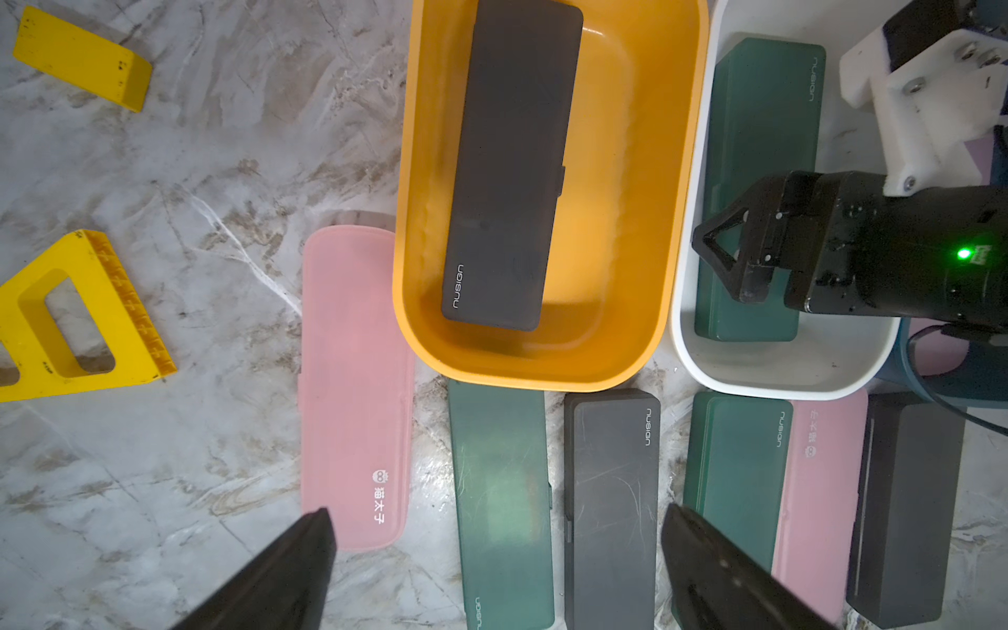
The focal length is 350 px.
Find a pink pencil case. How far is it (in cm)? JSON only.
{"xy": [355, 381], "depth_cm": 24.9}
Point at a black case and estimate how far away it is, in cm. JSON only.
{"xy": [526, 33], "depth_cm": 21.9}
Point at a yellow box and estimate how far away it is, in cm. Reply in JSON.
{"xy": [79, 60], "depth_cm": 20.9}
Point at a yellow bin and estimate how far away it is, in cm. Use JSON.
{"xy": [635, 108], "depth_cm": 25.3}
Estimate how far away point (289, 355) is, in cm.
25.5
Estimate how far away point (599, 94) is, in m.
0.257
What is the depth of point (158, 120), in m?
0.229
